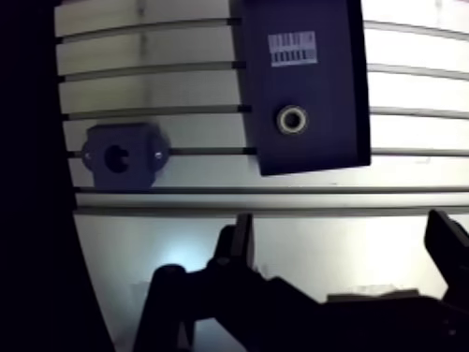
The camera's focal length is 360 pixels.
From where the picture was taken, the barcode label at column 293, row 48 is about 37.2 cm away.
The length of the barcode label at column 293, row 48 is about 5.3 cm.
